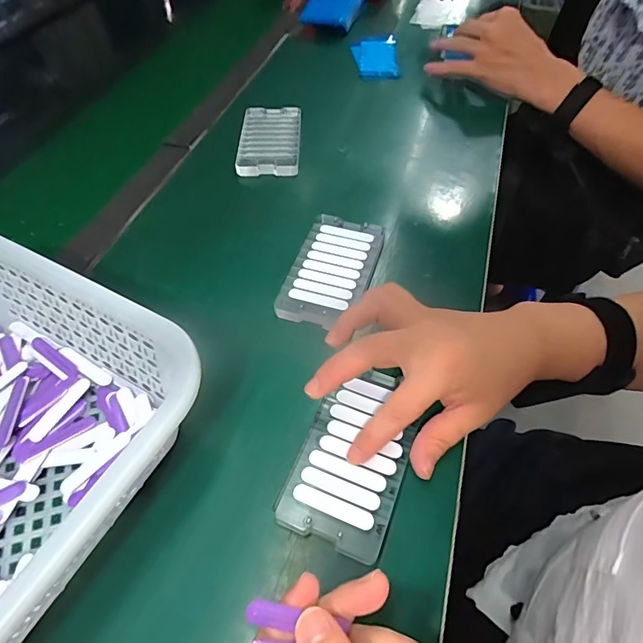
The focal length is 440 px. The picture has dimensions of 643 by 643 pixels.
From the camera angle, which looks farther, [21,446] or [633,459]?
[633,459]

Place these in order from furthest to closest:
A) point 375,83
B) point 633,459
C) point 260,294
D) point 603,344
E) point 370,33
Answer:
point 370,33 → point 375,83 → point 633,459 → point 260,294 → point 603,344

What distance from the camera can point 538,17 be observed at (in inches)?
41.48

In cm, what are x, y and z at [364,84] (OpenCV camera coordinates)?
(5.9, -32.4, 60.1)

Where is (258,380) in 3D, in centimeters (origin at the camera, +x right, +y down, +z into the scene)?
(-4.7, 4.4, 32.7)

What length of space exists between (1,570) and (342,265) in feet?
1.011

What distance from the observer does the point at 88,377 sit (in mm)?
320

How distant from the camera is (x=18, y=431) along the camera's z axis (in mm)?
301

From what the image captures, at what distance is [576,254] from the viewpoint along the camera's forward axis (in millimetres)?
682

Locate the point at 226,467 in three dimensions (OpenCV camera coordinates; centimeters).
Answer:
(-6.3, 9.7, 29.1)

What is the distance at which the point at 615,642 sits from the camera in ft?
0.618

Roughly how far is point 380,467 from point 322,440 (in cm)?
4.1

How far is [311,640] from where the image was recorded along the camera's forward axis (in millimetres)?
185

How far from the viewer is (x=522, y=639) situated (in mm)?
280

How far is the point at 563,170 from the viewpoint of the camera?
1.865 ft

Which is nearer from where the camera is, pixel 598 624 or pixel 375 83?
pixel 598 624

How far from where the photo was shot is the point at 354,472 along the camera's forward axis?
10.92 inches

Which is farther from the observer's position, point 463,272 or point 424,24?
point 424,24

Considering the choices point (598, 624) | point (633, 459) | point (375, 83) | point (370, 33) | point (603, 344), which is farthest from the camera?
point (370, 33)

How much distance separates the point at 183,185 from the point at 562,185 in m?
0.488

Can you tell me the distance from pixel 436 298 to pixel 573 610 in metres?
0.234

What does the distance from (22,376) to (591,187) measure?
2.173ft

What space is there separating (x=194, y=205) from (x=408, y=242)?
223 millimetres
